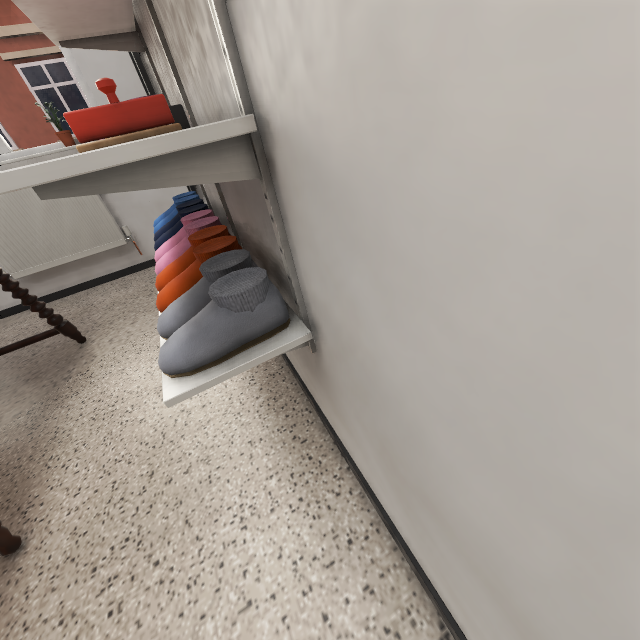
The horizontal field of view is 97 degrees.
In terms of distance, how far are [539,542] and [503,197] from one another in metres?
0.263

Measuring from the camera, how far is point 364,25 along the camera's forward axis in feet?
0.552

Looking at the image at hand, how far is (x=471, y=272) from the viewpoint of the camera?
173mm

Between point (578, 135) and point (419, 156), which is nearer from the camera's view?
point (578, 135)

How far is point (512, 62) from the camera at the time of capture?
0.371 feet

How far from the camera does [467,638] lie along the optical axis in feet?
1.736

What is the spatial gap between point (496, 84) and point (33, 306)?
83.16 inches

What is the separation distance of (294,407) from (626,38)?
110.4cm

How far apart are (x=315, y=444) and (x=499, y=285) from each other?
91.6cm

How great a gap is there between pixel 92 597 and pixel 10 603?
0.792ft

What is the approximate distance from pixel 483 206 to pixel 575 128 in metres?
0.046

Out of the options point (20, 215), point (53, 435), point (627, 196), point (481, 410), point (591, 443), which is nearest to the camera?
point (627, 196)

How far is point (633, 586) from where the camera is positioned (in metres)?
0.164

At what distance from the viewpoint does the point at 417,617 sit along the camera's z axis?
0.607 m

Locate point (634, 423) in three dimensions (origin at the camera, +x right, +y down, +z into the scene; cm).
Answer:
(14.2, 4.7, 12.8)

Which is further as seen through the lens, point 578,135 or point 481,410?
point 481,410

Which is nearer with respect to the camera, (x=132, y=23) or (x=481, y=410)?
(x=481, y=410)

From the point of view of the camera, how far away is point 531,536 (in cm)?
22.9

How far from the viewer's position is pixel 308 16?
20.9cm

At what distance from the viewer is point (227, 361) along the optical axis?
0.530 meters

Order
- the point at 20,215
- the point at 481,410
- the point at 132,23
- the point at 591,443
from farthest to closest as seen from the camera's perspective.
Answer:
the point at 20,215 > the point at 132,23 > the point at 481,410 > the point at 591,443

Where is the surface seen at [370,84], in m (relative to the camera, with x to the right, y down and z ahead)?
(0.033, -0.152, 0.183)

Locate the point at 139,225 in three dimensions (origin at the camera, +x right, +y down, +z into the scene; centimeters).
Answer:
(-152.7, -80.0, 240.3)
